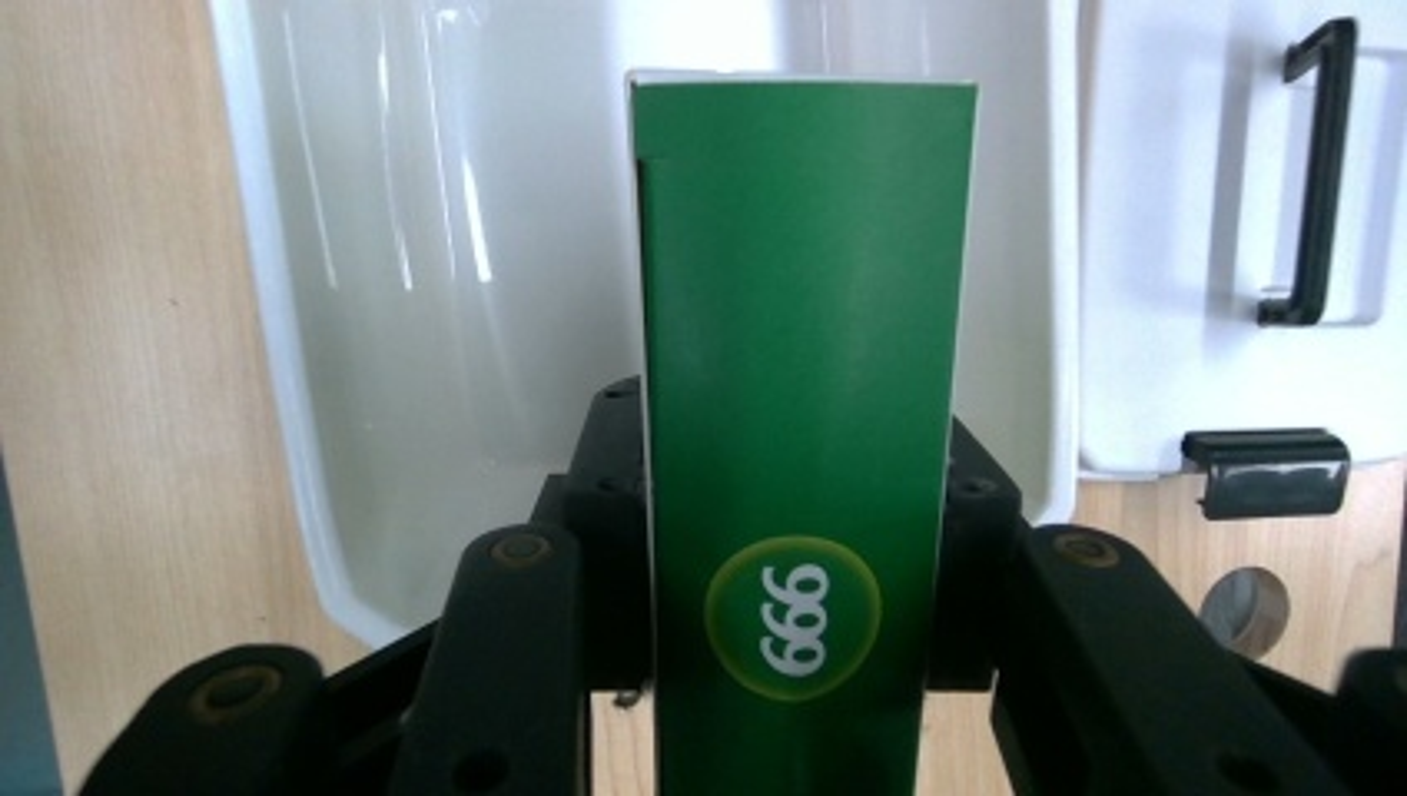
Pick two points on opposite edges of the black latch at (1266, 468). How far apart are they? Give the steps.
Actual span ≈ 3.3 cm
Edges: (1265, 433), (1268, 516)
Apparent span = √((1268 − 1265)² + (516 − 433)²) = 83 px
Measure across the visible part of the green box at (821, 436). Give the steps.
Actual span ≈ 2.9 cm
Edges: (648, 436), (947, 436)
Apparent span = 947 − 648 = 299 px
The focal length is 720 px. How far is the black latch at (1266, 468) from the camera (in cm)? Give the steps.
Depth = focal length × actual span / apparent span = 720 × 3.3 / 83 = 28.6 cm
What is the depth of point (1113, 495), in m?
0.318
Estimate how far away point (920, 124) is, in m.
0.062
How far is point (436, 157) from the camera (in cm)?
26.1
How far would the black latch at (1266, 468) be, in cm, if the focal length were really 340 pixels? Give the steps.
Depth = focal length × actual span / apparent span = 340 × 3.3 / 83 = 13.5 cm
